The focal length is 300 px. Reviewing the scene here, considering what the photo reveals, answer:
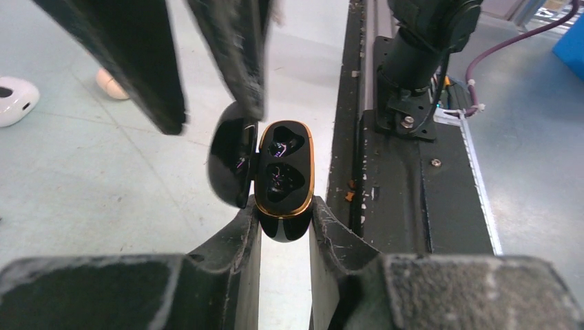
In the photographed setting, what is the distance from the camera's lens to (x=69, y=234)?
8.52 inches

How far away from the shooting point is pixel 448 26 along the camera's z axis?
0.272 metres

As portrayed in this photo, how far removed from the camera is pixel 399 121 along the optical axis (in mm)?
330

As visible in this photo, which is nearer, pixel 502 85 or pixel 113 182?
pixel 113 182

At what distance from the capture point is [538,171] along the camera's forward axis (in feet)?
1.084

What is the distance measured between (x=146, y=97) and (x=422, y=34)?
0.286 meters

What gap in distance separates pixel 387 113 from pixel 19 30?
43.7 centimetres

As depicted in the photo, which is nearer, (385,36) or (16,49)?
(16,49)

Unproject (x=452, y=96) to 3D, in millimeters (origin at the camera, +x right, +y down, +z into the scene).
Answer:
(210, -92, 390)

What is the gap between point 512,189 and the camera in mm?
308

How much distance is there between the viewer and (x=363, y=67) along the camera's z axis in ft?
1.365

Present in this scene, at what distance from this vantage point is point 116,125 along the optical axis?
283 mm

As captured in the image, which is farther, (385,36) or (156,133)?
(385,36)

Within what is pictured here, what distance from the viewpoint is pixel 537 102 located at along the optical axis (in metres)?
0.415

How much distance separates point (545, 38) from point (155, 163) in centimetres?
69.6

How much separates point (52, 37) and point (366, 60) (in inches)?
15.46

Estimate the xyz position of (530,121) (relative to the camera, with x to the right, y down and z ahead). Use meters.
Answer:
(0.311, -0.058, 0.386)

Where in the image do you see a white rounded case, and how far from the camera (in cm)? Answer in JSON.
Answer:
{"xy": [13, 100], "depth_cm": 25.7}
